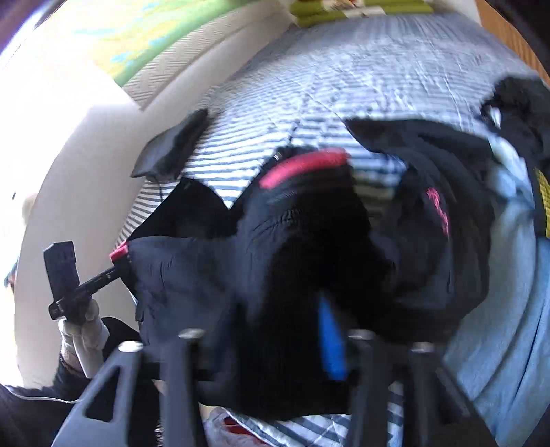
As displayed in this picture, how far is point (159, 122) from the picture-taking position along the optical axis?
76.6cm

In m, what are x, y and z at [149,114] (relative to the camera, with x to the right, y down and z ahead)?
(-0.541, -0.481, 0.707)

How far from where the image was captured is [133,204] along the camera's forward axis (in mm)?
756

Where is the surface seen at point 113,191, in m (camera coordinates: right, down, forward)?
(-0.655, -0.139, 0.665)

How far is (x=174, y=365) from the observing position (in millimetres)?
58

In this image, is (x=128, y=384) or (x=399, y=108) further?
(x=399, y=108)

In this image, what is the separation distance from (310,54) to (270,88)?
0.267m

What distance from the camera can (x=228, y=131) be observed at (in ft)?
1.853

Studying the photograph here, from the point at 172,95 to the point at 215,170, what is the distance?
635 millimetres

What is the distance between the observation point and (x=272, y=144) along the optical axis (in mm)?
419

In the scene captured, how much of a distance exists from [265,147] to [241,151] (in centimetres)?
7.1

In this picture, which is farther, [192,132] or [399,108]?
[192,132]

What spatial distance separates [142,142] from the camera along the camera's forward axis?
72.4 centimetres

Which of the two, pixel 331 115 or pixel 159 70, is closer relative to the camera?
pixel 331 115

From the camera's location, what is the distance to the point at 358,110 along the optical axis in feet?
1.115

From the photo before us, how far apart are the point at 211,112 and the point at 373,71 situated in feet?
2.070

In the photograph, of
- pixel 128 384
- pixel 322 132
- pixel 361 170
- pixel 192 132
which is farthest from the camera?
pixel 192 132

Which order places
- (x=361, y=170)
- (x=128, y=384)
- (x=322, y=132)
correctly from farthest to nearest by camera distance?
(x=322, y=132) > (x=361, y=170) > (x=128, y=384)

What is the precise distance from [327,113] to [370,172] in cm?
19.8

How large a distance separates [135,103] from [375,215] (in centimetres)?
94.7

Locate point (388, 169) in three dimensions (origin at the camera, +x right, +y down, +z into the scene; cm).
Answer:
(14.8, -7.2, 24.1)

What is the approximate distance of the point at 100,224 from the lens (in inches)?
25.02

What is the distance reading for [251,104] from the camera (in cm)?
58.5
